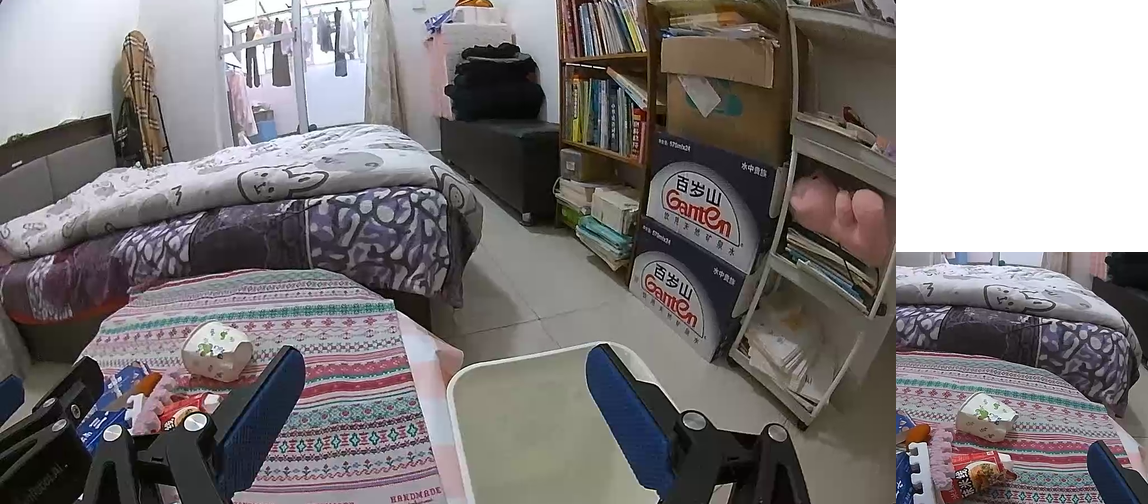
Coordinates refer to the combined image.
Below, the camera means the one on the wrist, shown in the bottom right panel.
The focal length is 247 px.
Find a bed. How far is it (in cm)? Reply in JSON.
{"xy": [937, 314], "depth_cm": 68.6}
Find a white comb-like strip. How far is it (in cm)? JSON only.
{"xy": [925, 494], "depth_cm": 24.0}
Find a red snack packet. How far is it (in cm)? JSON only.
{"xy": [977, 476], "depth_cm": 27.1}
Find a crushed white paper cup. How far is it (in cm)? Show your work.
Position in the image: (985, 417)
Opposite edges: (960, 407), (1010, 430)
Size in the image = √((1010 − 960)² + (430 − 407)²) = 55 px
True size ≈ 8.6 cm
Distance from the camera = focal length × true size / size in the image = 247 × 8.6 / 55 = 38.6 cm
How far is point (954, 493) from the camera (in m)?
0.268
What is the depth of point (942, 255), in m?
2.548
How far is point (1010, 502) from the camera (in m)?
0.285
